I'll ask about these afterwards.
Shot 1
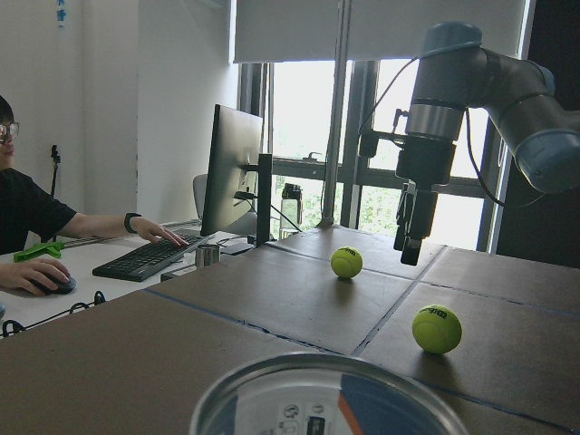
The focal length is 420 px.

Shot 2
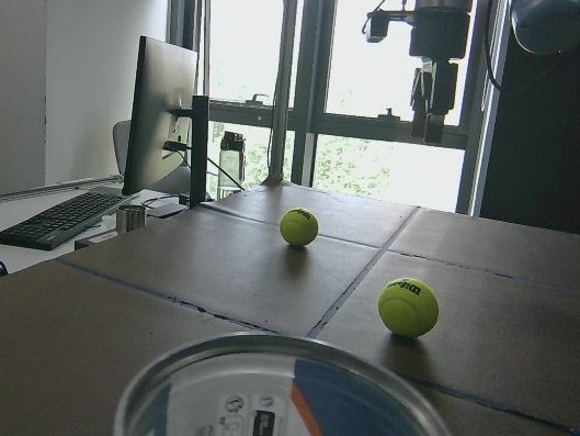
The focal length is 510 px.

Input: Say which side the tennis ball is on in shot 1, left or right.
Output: Right.
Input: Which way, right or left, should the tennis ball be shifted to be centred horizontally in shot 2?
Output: Left.
